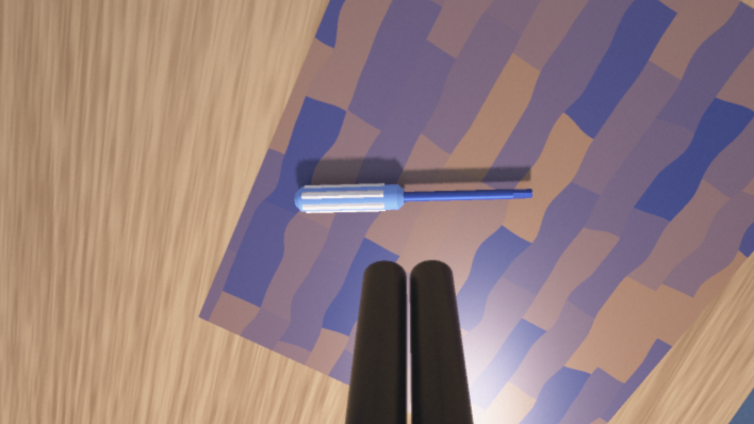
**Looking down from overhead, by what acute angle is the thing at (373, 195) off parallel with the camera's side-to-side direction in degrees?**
5

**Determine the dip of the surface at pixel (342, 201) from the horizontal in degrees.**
5

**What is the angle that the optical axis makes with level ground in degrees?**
67

